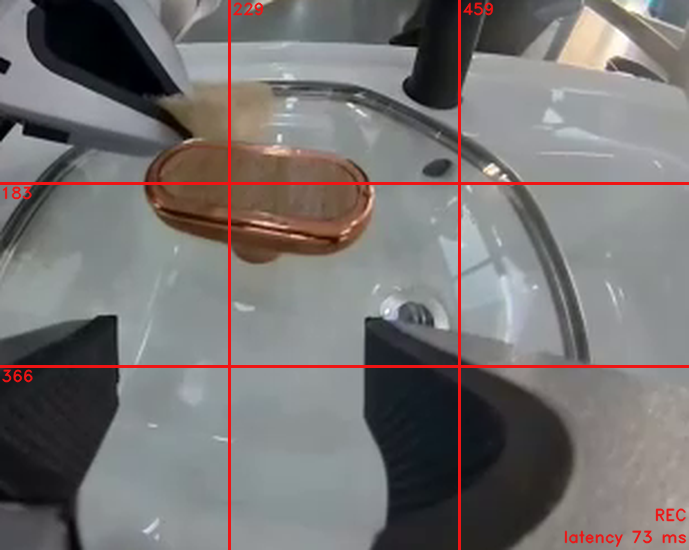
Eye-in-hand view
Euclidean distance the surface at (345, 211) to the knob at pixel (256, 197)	1.1 inches
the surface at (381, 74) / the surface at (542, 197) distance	6.2 inches
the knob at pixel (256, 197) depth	3.9 inches
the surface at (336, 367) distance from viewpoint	6.4 inches
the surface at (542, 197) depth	8.9 inches
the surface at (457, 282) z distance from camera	7.5 inches
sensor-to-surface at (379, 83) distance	9.8 inches
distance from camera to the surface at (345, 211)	4.0 inches
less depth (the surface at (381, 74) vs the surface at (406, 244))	the surface at (406, 244)
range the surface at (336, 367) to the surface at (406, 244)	3.0 inches
